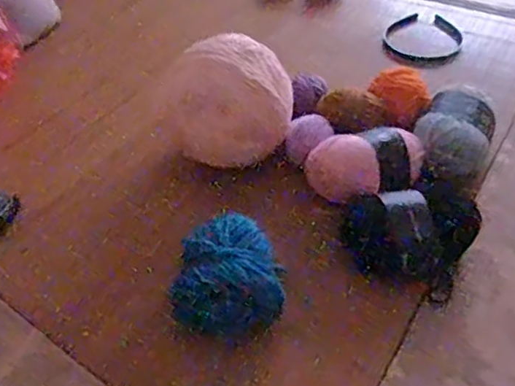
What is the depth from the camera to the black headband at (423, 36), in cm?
88.6
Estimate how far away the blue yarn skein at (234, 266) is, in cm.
52.3
